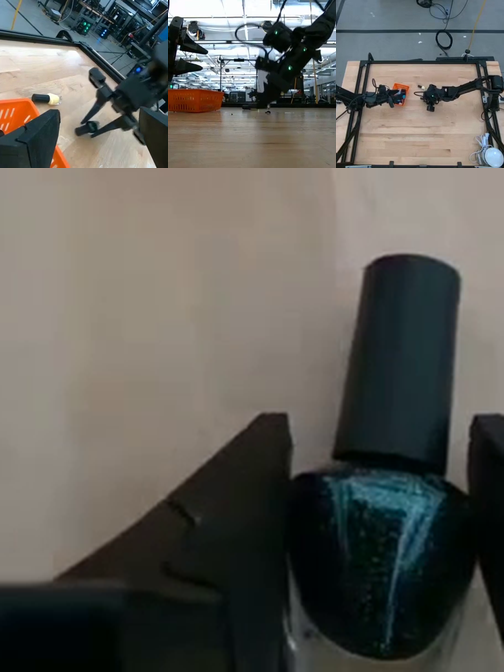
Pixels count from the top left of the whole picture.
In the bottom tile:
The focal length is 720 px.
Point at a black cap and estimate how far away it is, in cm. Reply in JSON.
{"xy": [398, 359], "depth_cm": 9.3}
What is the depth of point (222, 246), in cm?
12.3
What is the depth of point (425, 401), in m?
0.091
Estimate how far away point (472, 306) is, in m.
0.122
